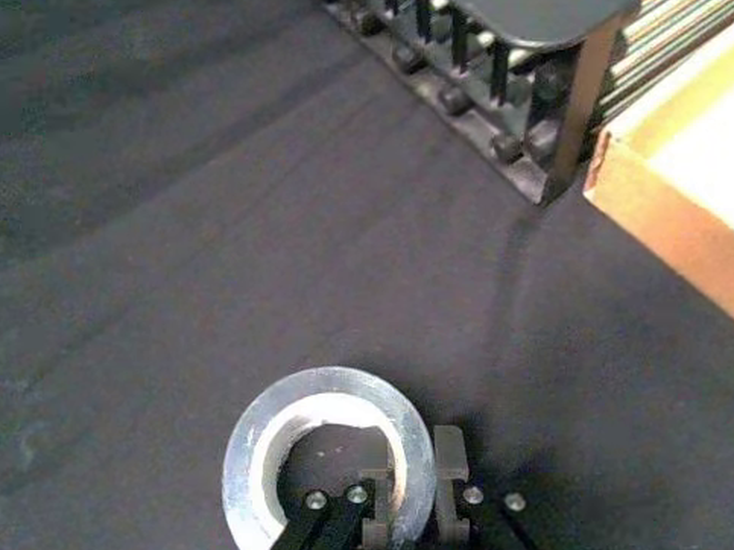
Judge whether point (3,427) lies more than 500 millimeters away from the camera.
No
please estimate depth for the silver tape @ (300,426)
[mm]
188 millimeters
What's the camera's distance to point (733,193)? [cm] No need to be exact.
21 centimeters
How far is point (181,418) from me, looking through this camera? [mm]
207 millimeters
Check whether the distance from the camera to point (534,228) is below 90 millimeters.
No
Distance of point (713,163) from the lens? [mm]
217 millimeters
